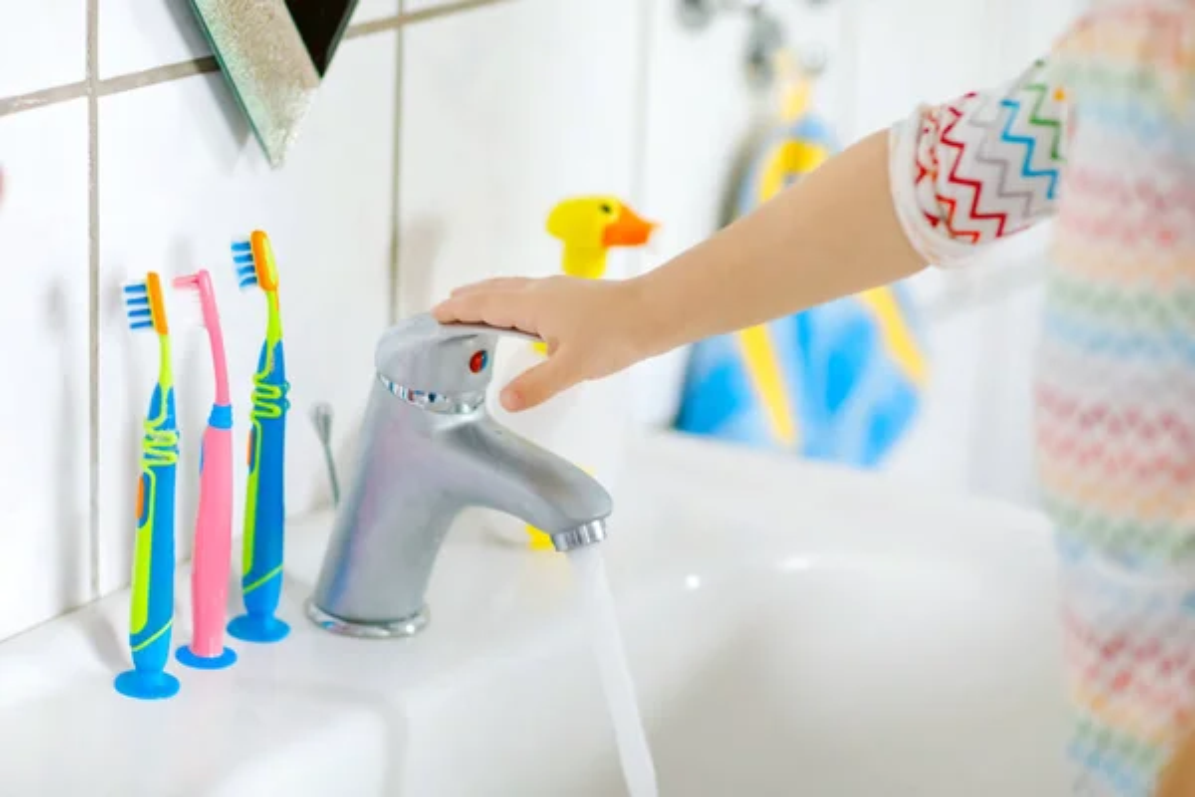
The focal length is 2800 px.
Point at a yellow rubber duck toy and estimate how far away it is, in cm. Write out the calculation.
Pixel: (592, 252)
Edge pixels: (532, 546), (604, 196)
Size in pixels = √((604 - 532)² + (546 - 196)²) = 357 px
Real size ≈ 17.0 cm
Depth = focal length · real size / size in pixels = 2800 · 17.0 / 357 = 133.3 cm
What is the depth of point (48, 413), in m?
1.121
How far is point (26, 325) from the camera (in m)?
1.099
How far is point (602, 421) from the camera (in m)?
1.326
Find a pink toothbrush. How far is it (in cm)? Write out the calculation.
Pixel: (214, 501)
Edge pixels: (210, 277), (210, 668)
Size in pixels = 668 - 277 = 391 px
Real size ≈ 16.0 cm
Depth = focal length · real size / size in pixels = 2800 · 16.0 / 391 = 114.6 cm
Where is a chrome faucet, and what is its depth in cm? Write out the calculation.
Pixel: (435, 479)
Edge pixels: (351, 634), (510, 331)
Size in pixels = √((510 - 351)² + (634 - 331)²) = 342 px
Real size ≈ 14.2 cm
Depth = focal length · real size / size in pixels = 2800 · 14.2 / 342 = 116.3 cm
